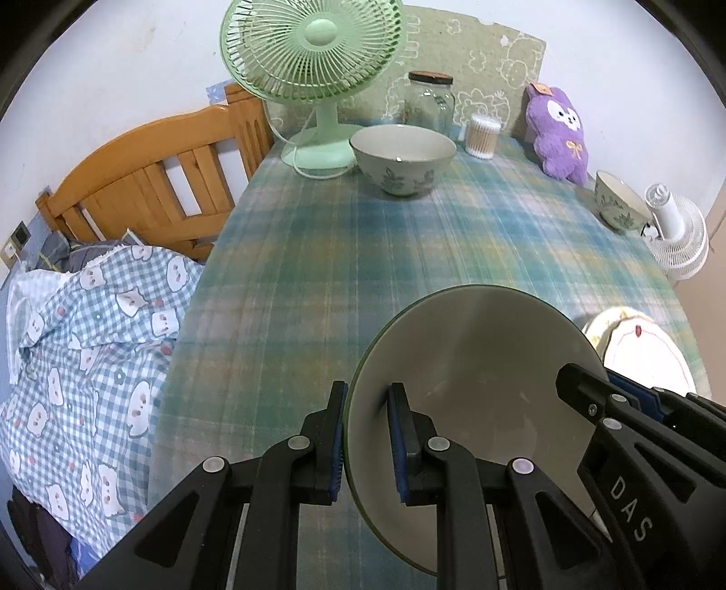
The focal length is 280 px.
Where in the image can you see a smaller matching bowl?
[620, 204]

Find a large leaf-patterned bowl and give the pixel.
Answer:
[403,157]

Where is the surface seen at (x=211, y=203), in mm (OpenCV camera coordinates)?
(-390, -286, 585)

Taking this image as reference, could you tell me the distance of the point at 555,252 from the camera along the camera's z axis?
0.276 metres

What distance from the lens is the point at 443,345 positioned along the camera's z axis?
0.131 meters

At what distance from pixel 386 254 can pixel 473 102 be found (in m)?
0.454

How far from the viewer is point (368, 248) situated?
27.1 cm

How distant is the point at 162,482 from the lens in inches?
5.67

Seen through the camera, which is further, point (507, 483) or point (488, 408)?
point (488, 408)

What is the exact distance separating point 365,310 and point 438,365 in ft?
0.350

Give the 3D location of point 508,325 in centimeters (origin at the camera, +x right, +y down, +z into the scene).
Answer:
(7.1, 0.4, 12.6)

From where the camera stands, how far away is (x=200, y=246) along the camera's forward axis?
27.65 inches

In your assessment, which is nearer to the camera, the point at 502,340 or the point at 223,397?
the point at 502,340

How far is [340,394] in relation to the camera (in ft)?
0.346

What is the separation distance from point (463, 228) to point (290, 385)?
24.3 centimetres

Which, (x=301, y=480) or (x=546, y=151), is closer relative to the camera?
(x=301, y=480)

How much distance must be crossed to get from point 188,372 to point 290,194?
25.2 cm

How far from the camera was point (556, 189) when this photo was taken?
1.215ft

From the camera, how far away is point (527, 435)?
13.1 cm
